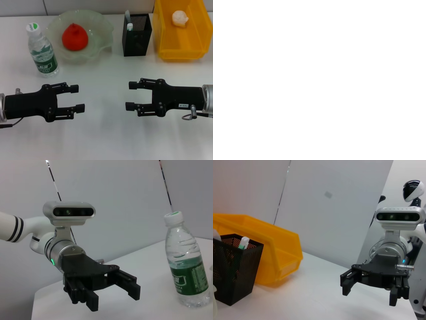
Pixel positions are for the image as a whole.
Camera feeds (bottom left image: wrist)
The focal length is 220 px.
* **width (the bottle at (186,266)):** 6 centimetres
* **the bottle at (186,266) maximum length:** 18 centimetres
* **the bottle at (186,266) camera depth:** 41 centimetres
